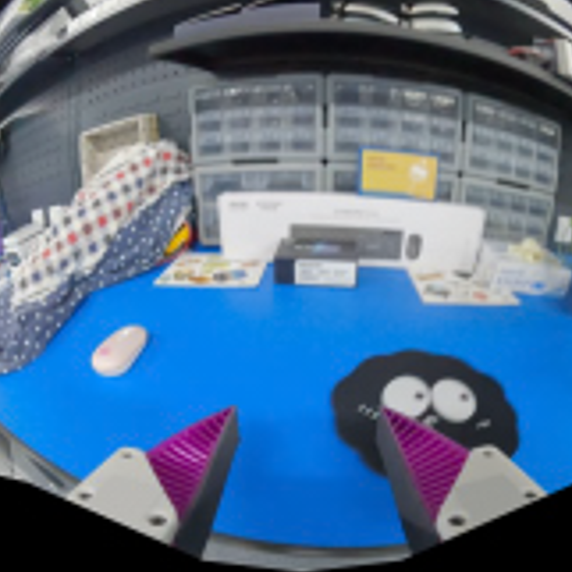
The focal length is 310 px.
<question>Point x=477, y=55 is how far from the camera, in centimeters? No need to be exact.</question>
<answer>It's roughly 32 cm from the lens.</answer>
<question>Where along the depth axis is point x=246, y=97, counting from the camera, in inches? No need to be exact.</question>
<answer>That's 22 in.</answer>
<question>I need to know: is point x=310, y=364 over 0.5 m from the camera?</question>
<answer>No.</answer>
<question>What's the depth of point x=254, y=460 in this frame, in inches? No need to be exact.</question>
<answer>It's about 10 in away.</answer>
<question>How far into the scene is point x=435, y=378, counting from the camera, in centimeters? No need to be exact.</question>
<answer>About 33 cm.</answer>
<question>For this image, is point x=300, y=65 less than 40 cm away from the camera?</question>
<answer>No.</answer>
